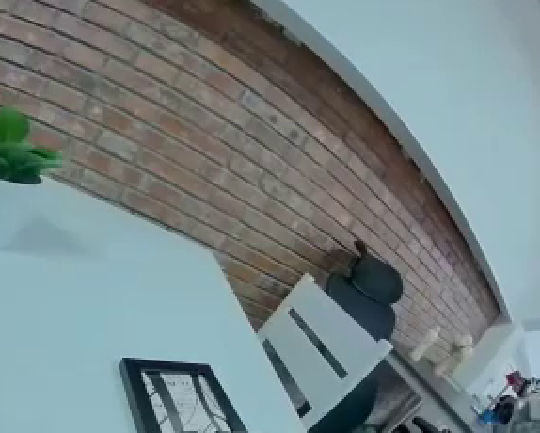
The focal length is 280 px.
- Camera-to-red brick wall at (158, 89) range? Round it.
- around 74cm
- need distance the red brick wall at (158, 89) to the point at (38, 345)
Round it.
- around 73cm
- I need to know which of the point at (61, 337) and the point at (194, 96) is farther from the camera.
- the point at (194, 96)
